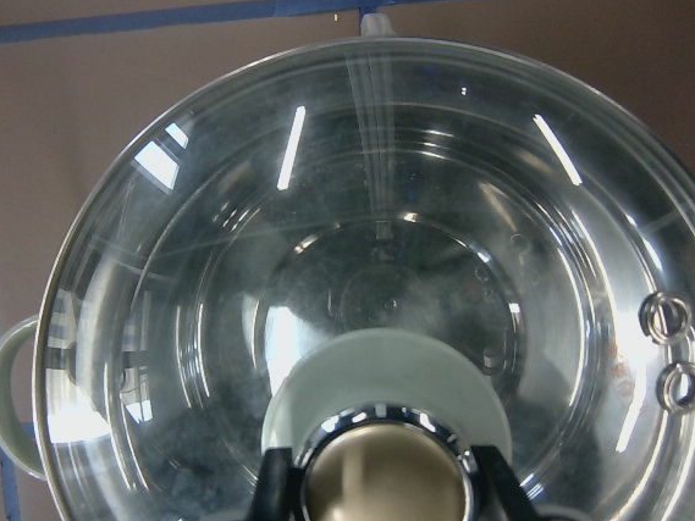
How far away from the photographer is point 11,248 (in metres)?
0.338

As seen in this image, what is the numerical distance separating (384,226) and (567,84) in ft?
0.334

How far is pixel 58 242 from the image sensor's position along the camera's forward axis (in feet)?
1.100

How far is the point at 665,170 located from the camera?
17.7 centimetres

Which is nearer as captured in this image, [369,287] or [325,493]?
[325,493]

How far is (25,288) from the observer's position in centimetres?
34.0

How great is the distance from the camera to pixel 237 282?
0.822ft

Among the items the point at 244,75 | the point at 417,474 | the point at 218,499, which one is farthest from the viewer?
the point at 218,499

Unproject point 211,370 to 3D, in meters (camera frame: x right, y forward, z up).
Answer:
(-0.060, 0.250, -0.049)

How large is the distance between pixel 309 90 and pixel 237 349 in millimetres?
120

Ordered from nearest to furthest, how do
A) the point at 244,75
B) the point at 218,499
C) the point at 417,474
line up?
the point at 417,474 < the point at 244,75 < the point at 218,499

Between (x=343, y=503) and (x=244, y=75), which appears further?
(x=244, y=75)

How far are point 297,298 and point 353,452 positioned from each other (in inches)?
4.99

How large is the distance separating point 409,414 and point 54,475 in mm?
135

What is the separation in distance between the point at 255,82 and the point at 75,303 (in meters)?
0.101

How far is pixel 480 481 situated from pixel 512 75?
12.6 centimetres

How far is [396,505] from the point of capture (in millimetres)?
138

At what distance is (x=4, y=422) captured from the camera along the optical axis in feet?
0.707

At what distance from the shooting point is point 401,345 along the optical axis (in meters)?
0.166

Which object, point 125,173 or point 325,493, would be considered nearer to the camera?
point 325,493

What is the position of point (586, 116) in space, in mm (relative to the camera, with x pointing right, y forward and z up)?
(78, 184, 47)

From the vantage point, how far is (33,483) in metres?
0.353

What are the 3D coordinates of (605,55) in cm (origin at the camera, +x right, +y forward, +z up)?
(13.7, 30.1, 10.9)
